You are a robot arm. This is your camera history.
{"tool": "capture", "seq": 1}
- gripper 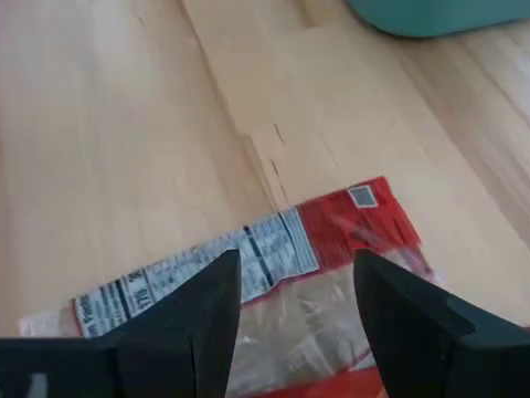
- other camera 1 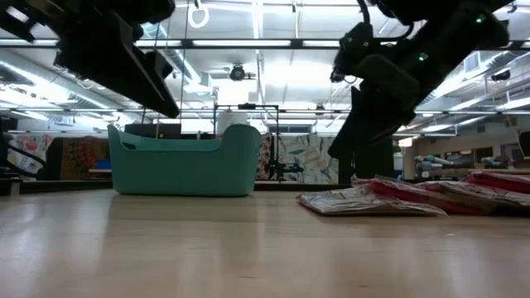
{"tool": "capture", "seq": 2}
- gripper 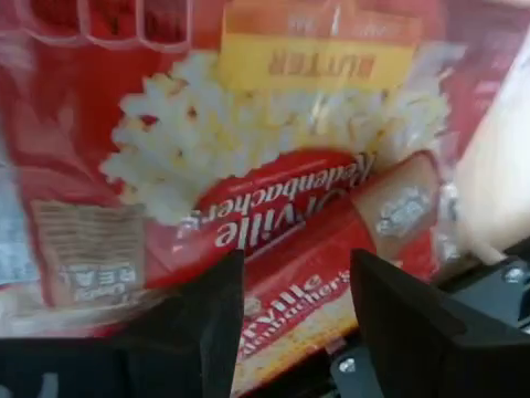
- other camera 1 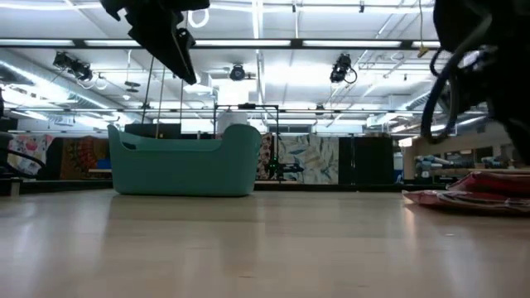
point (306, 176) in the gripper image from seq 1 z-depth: 18.9 centimetres
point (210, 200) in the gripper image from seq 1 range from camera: 18.1 centimetres
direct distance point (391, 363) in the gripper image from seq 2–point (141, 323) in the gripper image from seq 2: 5.5 centimetres
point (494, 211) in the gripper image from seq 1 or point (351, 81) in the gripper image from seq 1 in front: point (494, 211) in the gripper image from seq 1
